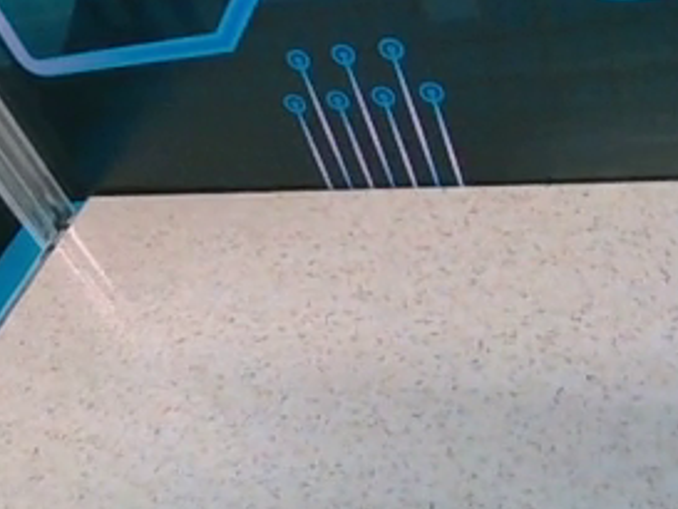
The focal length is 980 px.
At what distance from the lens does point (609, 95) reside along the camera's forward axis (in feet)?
2.168

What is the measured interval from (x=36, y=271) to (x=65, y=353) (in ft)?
0.473

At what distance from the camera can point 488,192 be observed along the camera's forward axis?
0.742 meters

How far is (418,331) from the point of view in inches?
26.23

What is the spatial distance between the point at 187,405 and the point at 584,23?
1.184 ft

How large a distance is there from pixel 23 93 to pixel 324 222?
31.0 cm

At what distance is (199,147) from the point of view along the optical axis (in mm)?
831

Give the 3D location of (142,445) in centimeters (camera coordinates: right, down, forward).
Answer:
(-13.8, 13.5, 67.2)

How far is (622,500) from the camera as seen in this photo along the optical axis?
53.5cm

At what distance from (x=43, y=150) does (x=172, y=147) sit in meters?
0.156

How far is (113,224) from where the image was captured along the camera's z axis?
0.881 metres

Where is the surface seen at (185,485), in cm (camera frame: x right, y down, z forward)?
(-10.2, 15.3, 63.5)

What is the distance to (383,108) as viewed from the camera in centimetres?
73.0

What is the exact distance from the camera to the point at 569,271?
0.662m

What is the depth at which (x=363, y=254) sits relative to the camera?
2.424ft

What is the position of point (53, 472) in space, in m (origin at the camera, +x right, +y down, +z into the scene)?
(-0.207, 0.159, 0.681)
